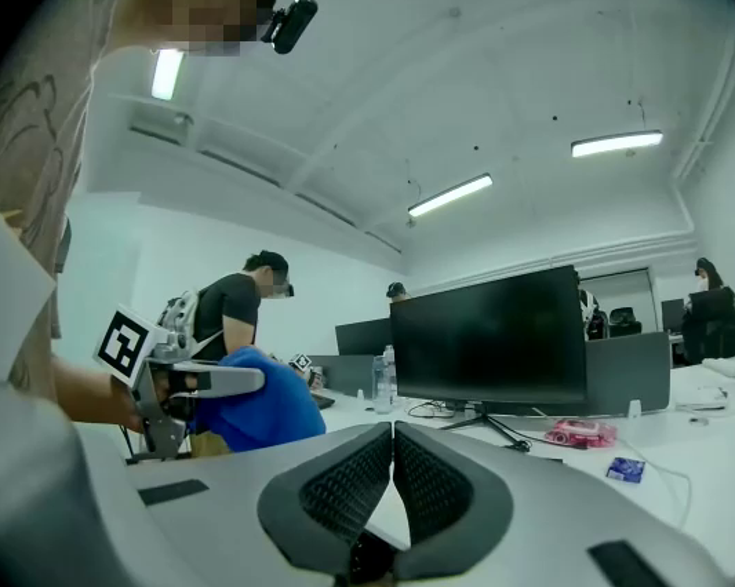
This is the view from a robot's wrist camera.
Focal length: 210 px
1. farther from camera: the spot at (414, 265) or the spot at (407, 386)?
the spot at (414, 265)
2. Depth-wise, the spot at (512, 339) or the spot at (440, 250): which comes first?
the spot at (512, 339)
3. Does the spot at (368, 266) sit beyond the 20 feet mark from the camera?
nope
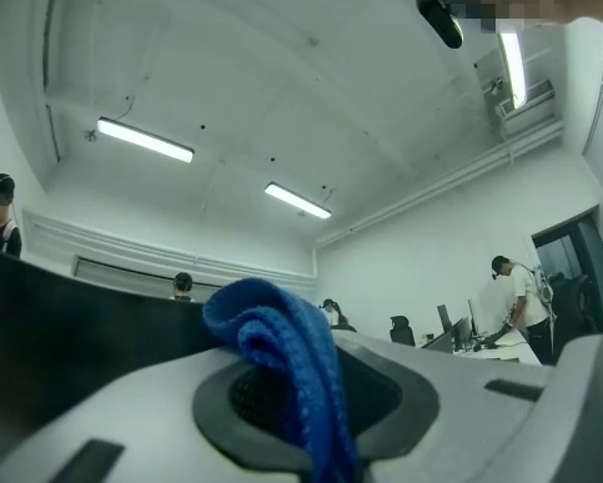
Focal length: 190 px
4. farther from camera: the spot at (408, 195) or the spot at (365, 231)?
the spot at (365, 231)
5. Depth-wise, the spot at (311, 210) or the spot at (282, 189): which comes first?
the spot at (282, 189)
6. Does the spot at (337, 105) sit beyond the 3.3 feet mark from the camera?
yep
